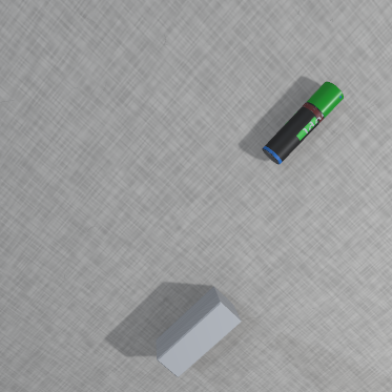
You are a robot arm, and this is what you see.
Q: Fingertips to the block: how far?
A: Looks like 15.6 centimeters.
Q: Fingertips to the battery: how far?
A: Looks like 18.0 centimeters.
